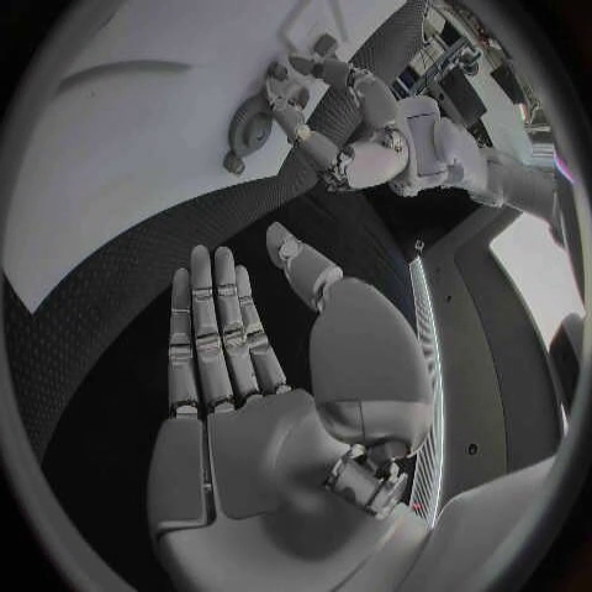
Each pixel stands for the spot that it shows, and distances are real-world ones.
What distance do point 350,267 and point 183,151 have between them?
1.25 m

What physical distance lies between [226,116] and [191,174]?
0.192 ft

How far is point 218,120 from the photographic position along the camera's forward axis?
11.3 cm

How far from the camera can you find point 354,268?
4.114 feet

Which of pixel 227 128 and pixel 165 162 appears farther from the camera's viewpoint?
pixel 227 128

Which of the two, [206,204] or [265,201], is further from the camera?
[265,201]

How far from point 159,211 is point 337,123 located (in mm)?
450

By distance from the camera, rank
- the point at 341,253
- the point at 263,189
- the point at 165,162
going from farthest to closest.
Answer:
the point at 341,253 > the point at 263,189 > the point at 165,162

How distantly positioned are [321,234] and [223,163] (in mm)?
1078

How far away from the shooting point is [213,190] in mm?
185

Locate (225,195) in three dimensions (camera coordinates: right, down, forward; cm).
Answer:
(-10.1, -12.1, 22.2)

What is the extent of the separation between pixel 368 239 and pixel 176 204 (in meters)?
1.75

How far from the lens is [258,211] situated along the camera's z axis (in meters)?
0.39

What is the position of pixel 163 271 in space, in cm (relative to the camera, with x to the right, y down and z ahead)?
(-19.1, -2.8, 20.2)

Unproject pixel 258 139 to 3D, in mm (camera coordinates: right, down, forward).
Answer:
(-38, -141, 155)

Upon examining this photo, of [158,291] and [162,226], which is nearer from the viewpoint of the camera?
[162,226]

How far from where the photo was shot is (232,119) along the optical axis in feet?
0.41

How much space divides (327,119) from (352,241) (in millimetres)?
1201

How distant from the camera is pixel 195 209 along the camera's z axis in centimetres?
18.4

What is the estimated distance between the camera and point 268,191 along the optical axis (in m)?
0.35

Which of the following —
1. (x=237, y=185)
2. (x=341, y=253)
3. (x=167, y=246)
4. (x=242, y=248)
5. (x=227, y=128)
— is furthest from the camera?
(x=341, y=253)

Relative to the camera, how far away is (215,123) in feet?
0.37

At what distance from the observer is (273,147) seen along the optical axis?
225 millimetres
